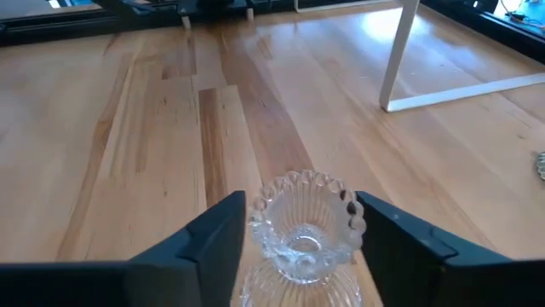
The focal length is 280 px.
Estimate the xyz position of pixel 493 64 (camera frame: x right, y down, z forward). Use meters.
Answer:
(0.264, -0.109, 0.333)

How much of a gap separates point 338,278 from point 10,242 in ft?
0.723

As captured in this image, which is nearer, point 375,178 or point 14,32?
point 375,178

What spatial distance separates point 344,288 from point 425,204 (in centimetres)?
8.9

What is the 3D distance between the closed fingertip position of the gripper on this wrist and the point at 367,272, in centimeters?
8.9

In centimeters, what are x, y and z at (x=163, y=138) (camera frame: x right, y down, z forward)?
(-10.7, -1.4, 25.8)

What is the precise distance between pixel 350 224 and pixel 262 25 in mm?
432

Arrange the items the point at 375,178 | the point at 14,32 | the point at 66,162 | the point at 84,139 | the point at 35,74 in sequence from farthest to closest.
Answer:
the point at 14,32
the point at 35,74
the point at 84,139
the point at 66,162
the point at 375,178

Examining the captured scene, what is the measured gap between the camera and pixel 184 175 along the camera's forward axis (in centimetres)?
22.4

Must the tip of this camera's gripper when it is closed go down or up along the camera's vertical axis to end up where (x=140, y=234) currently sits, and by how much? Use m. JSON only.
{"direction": "down", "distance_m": 0.037}

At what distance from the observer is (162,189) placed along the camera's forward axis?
215 millimetres

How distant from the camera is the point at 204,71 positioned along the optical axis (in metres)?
0.347

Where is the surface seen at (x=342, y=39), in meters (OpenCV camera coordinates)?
(0.095, -0.166, 0.399)

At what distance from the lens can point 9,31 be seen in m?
0.416

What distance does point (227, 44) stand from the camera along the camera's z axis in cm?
40.1

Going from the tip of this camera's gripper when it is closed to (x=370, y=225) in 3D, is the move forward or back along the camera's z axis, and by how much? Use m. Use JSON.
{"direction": "back", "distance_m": 0.020}

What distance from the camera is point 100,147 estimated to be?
0.826ft

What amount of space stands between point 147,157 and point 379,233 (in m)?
0.215

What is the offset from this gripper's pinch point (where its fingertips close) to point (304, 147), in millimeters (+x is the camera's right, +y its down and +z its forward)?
(13, -24, 134)

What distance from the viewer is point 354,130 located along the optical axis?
0.257 m

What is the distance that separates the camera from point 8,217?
20.0cm

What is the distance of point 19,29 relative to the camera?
0.421 meters

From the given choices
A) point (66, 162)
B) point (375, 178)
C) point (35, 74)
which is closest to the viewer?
point (375, 178)

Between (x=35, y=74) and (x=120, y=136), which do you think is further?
(x=35, y=74)

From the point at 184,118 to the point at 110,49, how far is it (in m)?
0.229

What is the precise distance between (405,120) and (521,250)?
0.135m

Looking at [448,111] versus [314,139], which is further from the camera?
[448,111]
